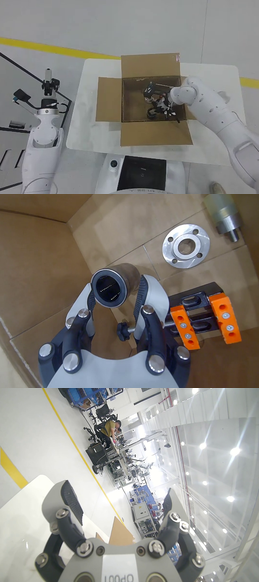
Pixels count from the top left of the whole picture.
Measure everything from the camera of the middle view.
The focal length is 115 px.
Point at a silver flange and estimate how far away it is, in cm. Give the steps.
Pixel: (185, 246)
Edges: (186, 224), (186, 268)
Size in the image = 268 - 224 = 44 px
Real size ~ 5.9 cm
Depth = focal length * real size / size in the image = 115 * 5.9 / 44 = 15.4 cm
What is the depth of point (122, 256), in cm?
19.5
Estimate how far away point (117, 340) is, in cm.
20.7
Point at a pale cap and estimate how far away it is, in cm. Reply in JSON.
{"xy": [223, 214], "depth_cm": 11.6}
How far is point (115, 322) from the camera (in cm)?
22.3
